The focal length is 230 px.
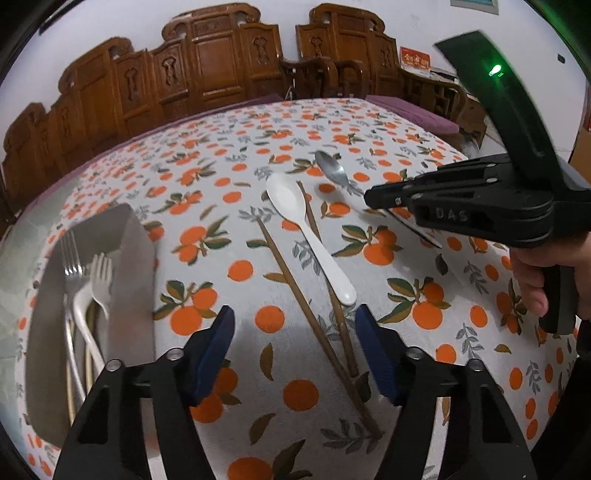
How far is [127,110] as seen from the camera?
2.501ft

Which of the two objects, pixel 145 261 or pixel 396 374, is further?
pixel 145 261

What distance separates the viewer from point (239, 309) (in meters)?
0.16

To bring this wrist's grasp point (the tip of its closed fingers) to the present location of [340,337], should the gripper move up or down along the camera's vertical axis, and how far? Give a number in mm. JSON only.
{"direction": "down", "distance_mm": 23}

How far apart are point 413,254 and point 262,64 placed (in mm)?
1232

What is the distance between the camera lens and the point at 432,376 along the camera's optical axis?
5.7cm

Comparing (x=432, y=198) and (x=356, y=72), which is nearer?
(x=432, y=198)

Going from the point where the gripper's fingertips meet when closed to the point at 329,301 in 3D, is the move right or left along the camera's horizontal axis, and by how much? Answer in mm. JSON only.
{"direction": "right", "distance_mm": 25}

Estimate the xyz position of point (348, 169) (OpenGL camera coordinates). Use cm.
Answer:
(7.0, 10.7, -27.7)

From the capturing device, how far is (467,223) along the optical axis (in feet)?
0.29

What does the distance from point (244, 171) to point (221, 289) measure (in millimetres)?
176

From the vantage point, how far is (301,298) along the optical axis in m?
0.16

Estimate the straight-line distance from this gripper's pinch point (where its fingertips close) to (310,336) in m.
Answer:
0.03

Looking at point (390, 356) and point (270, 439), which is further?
point (270, 439)

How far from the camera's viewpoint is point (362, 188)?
0.816 feet

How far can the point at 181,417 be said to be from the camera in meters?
0.04

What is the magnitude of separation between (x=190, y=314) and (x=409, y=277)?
0.18 meters

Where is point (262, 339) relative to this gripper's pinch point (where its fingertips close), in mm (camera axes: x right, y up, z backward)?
(-22, -24, -13)

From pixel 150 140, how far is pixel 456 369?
0.64m

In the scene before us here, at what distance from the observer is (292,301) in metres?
0.16

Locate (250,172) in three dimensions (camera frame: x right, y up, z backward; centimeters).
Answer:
(-5.7, 10.2, -27.8)

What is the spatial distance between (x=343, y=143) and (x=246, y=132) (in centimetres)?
18.1

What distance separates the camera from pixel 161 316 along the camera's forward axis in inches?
5.99

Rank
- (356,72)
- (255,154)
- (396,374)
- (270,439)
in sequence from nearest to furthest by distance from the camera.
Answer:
(396,374) → (270,439) → (255,154) → (356,72)

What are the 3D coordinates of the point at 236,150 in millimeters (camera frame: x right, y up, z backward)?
(-91, 158, -325)

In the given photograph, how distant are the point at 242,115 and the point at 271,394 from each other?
551 millimetres

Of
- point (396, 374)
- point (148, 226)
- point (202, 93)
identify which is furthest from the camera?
point (202, 93)
